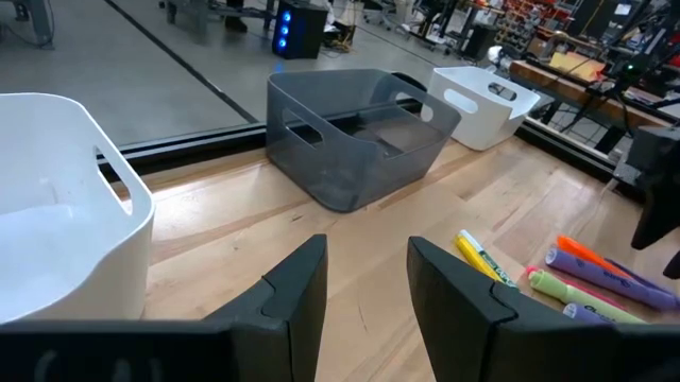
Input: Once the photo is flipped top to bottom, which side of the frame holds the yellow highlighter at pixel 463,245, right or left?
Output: right
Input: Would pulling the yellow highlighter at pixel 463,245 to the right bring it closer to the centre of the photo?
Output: no
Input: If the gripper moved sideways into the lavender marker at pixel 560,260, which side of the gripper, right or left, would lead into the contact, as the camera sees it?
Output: right
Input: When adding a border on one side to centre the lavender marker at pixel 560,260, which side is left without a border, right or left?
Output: left
